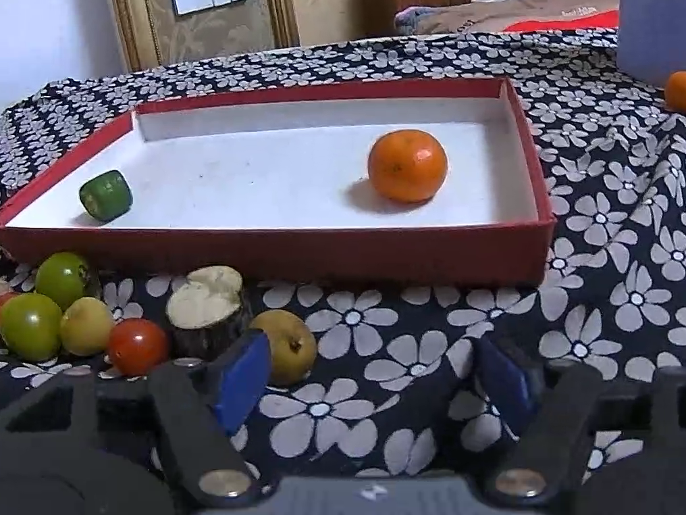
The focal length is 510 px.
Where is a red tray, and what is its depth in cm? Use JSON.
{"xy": [279, 253], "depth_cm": 21.6}
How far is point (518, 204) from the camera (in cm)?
25.6
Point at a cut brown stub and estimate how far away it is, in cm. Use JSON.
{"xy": [204, 308], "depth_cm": 18.7}
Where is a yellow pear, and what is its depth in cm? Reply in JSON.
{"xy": [286, 339], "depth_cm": 17.9}
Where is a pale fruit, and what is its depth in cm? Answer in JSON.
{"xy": [85, 324], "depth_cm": 19.9}
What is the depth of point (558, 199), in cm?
26.7
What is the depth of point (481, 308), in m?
0.207
